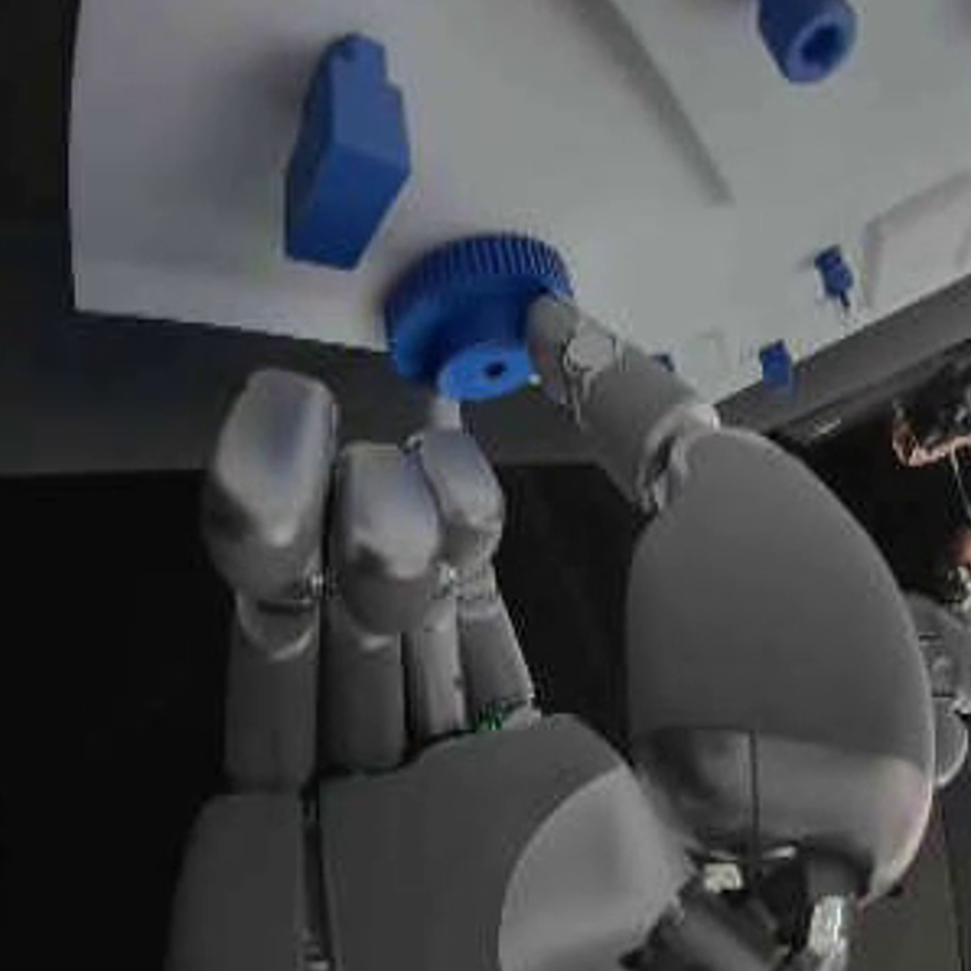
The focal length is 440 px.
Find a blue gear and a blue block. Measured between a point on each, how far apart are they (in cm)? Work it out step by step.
Blue gear: at (457, 320), depth ≈ 11.9 cm
Blue block: at (350, 161), depth ≈ 4.8 cm
Gap across the image ≈ 0.2 cm
Depth gap = 11.9 - 4.8 = 7.1 cm
Distance = √(gap across the image² + depth gap²) = √(0.2² + 7.1²) = 7.1 cm
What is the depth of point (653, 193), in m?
0.111
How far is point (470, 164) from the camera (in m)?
0.088
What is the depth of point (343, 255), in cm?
6.3
